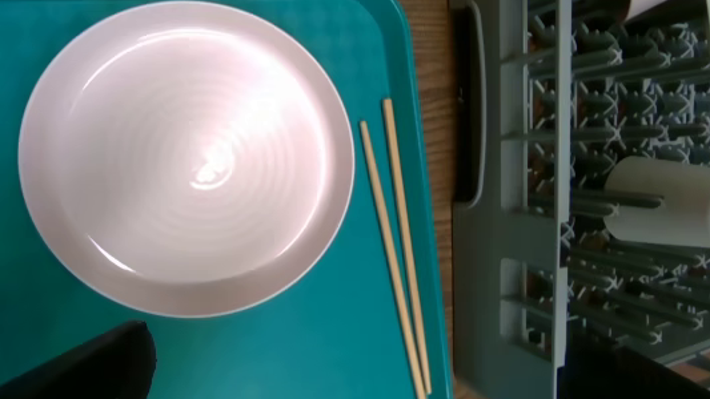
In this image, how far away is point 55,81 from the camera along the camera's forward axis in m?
0.223

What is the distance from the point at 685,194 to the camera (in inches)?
12.67

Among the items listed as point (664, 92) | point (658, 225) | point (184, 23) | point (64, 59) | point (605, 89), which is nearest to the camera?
point (64, 59)

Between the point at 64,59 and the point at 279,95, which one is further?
the point at 279,95

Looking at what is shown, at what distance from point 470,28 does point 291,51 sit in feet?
0.446

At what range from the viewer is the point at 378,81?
1.024ft

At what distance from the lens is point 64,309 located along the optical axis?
0.251 metres

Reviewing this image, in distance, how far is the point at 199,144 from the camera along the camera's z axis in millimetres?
266

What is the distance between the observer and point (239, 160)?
27.6 cm

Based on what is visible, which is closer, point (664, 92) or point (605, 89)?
point (605, 89)

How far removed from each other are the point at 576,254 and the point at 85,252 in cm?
38.2

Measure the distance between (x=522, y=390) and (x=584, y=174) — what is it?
0.635 feet

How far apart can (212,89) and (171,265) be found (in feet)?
0.361

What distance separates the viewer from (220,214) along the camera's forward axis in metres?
0.274

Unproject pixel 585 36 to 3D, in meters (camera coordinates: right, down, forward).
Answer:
(0.187, -0.132, 0.344)

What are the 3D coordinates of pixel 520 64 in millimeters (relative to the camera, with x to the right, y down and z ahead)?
(110, -90, 285)

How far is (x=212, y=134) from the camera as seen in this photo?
0.880ft

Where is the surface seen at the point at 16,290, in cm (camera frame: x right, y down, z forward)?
(-18.8, 5.1, 24.1)

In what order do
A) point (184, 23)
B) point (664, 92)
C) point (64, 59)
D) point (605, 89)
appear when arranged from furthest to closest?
point (664, 92), point (605, 89), point (184, 23), point (64, 59)

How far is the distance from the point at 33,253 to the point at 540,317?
320 mm

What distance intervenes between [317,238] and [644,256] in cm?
31.0

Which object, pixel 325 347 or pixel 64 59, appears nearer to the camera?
pixel 64 59

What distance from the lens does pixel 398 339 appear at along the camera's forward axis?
341 mm
